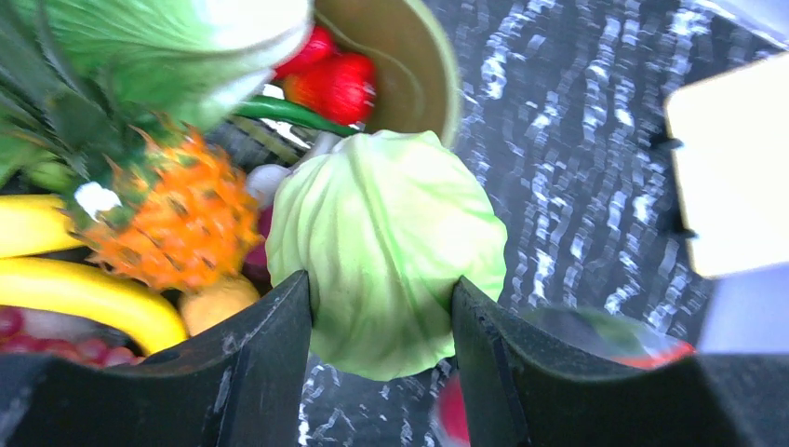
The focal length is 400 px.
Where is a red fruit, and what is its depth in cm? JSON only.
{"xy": [332, 88], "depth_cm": 32.0}
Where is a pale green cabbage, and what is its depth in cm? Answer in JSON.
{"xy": [387, 225], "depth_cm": 12.2}
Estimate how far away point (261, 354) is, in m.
0.087
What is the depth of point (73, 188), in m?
0.210
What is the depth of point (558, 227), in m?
0.539
